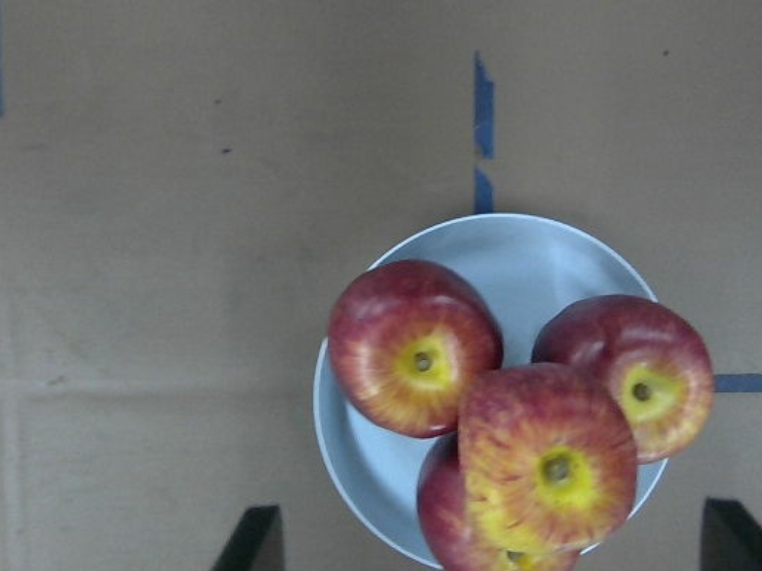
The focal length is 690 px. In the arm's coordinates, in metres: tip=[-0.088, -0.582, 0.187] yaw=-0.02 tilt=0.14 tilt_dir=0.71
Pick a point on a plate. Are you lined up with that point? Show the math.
Plate: at (530, 264)
Where the gripper would land: (439, 412)
Offset right in the picture ≈ 0.053 m
Offset up in the picture ≈ 0.060 m
Picture right, in the arm's axes = (cos(yaw), sin(yaw)) = (cos(-0.02), sin(-0.02)) = (1.000, -0.020)
Picture up, in the arm's axes = (-sin(yaw), cos(yaw)) = (0.020, 1.000)
Move = offset right * picture right + offset up * picture up = 0.053 * (1.000, -0.020) + 0.060 * (0.020, 1.000) = (0.054, 0.059) m
Target = tip + move = (-0.088, -0.582) + (0.054, 0.059) = (-0.034, -0.523) m
Length of the move = sqrt(0.054^2 + 0.059^2) = 0.080 m
Lined up (within 0.02 m)? 0.080 >= 0.02, so no
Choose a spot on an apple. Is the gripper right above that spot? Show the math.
Apple: at (622, 338)
Where the gripper would land: (439, 412)
Offset right in the picture ≈ 0.078 m
Offset up in the picture ≈ 0.028 m
Picture right, in the arm's axes = (cos(yaw), sin(yaw)) = (cos(-0.02), sin(-0.02)) = (1.000, -0.020)
Picture up, in the arm's axes = (-sin(yaw), cos(yaw)) = (0.020, 1.000)
Move = offset right * picture right + offset up * picture up = 0.078 * (1.000, -0.020) + 0.028 * (0.020, 1.000) = (0.079, 0.026) m
Target = tip + move = (-0.088, -0.582) + (0.079, 0.026) = (-0.009, -0.556) m
Length of the move = sqrt(0.079^2 + 0.026^2) = 0.083 m
Lined up (within 0.02 m)? 0.083 >= 0.02, so no
